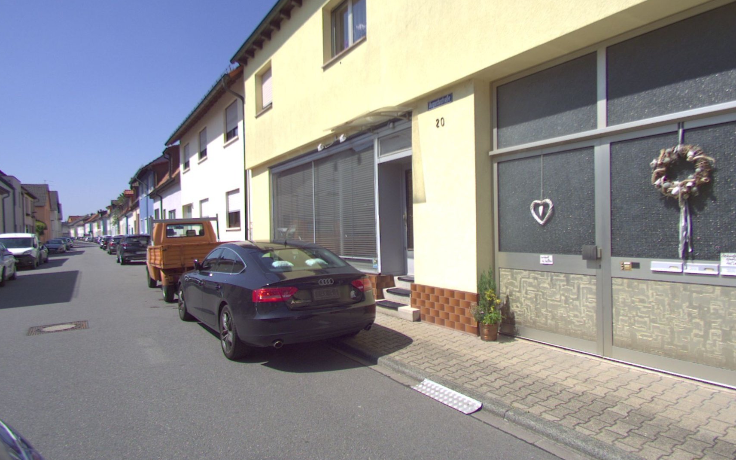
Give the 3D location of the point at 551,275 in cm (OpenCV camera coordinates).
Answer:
(215, 52, 507)

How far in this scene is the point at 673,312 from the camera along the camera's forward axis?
4017 millimetres

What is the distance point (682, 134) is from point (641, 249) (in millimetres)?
1076

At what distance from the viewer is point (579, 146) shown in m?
4.72

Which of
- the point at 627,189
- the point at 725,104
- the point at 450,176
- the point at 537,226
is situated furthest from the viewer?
the point at 450,176

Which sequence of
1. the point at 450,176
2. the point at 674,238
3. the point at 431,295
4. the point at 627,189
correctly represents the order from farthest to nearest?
1. the point at 431,295
2. the point at 450,176
3. the point at 627,189
4. the point at 674,238

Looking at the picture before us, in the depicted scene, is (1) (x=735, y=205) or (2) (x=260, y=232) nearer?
(1) (x=735, y=205)

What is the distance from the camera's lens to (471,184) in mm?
5679

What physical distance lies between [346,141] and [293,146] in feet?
7.32

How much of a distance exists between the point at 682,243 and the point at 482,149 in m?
2.45

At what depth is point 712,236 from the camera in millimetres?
3792

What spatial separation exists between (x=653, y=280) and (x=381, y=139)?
4.67 m

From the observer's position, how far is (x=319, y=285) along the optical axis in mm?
4769

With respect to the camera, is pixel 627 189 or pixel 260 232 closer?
pixel 627 189

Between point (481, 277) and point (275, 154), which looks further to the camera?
point (275, 154)

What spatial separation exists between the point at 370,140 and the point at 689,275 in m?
5.20

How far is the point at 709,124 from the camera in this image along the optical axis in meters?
3.77

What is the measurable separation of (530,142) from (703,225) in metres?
2.42

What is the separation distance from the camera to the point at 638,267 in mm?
4264

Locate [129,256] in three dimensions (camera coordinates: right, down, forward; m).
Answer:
(-12.54, 1.35, 22.25)

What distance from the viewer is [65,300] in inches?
399

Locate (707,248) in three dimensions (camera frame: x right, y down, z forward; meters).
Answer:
(2.98, 0.16, 3.83)

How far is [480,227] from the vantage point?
222 inches
